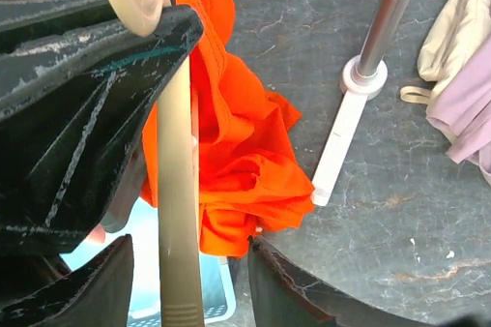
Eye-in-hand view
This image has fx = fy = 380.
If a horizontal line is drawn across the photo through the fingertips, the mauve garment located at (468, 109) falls above it.
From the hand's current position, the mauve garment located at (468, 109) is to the right.
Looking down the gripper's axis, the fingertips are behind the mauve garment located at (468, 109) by 28 cm.
